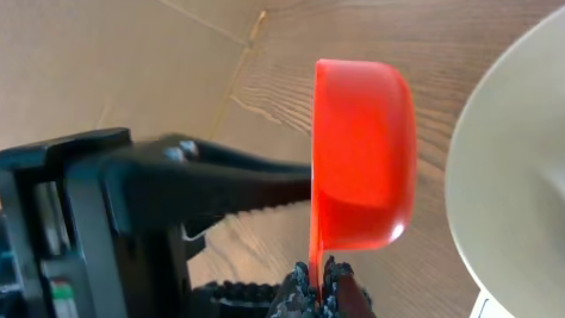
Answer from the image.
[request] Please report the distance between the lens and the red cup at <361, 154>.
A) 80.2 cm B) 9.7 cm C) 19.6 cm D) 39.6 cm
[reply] B) 9.7 cm
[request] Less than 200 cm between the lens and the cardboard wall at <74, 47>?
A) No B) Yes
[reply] B) Yes
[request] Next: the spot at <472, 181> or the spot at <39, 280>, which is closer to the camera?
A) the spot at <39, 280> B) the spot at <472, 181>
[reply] A) the spot at <39, 280>
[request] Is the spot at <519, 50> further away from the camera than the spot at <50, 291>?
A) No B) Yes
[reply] B) Yes
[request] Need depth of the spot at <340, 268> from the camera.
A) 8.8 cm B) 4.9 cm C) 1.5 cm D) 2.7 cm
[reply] A) 8.8 cm
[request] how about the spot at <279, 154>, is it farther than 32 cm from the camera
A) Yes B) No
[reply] A) Yes
